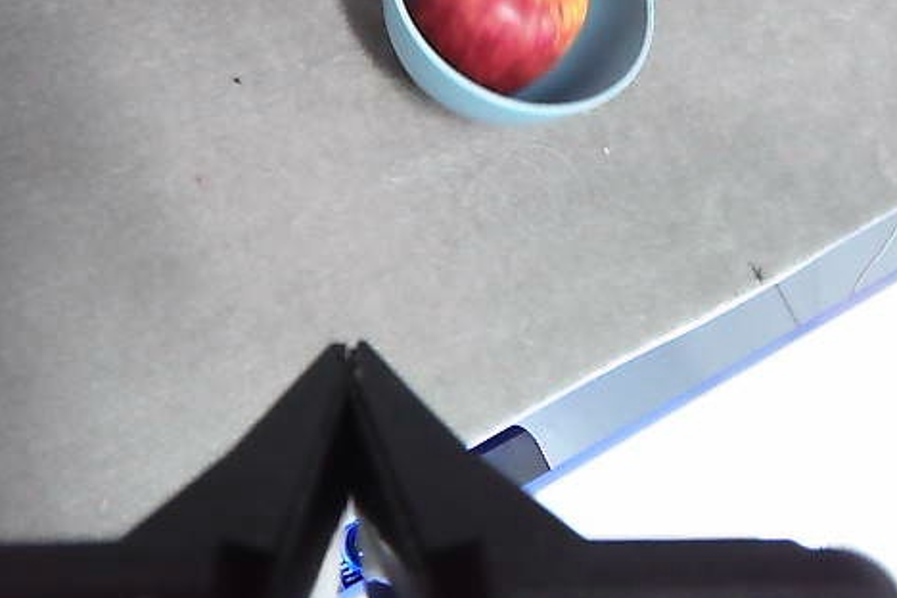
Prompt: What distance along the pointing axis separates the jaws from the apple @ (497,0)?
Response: The apple @ (497,0): 25.8cm.

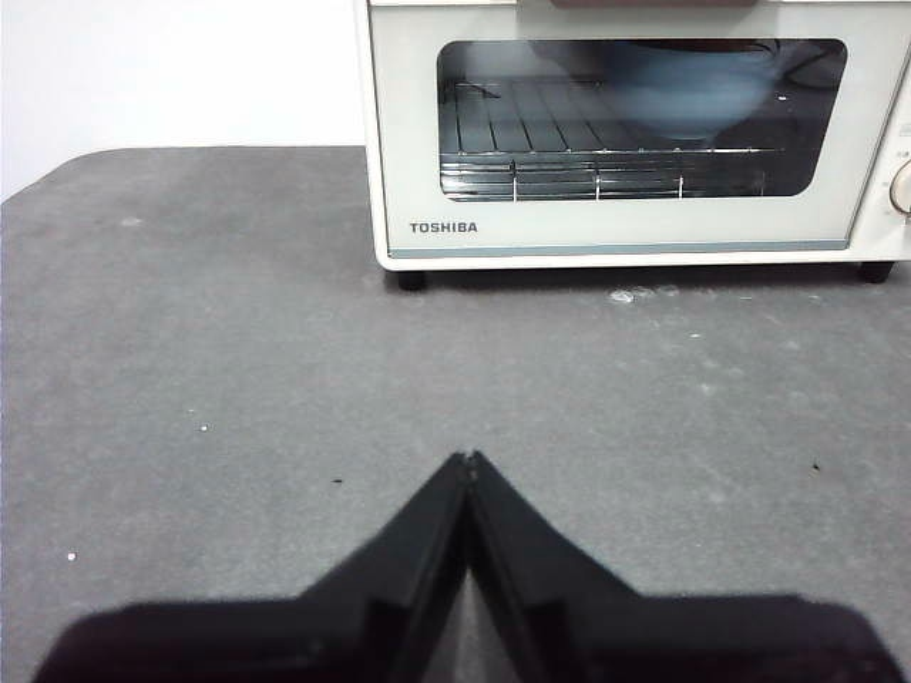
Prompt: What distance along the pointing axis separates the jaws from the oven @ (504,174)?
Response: The oven @ (504,174): 28.7cm.

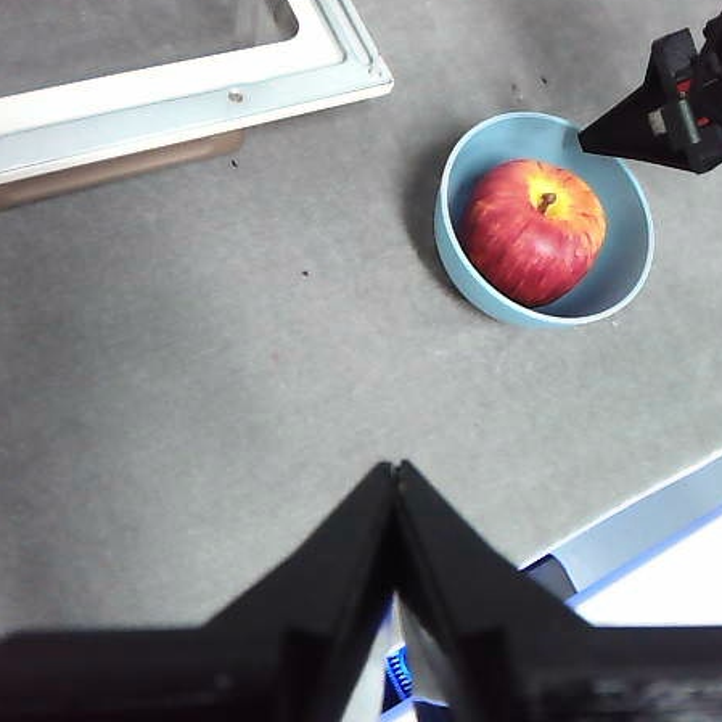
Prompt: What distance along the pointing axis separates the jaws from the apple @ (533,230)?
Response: The apple @ (533,230): 25.5cm.

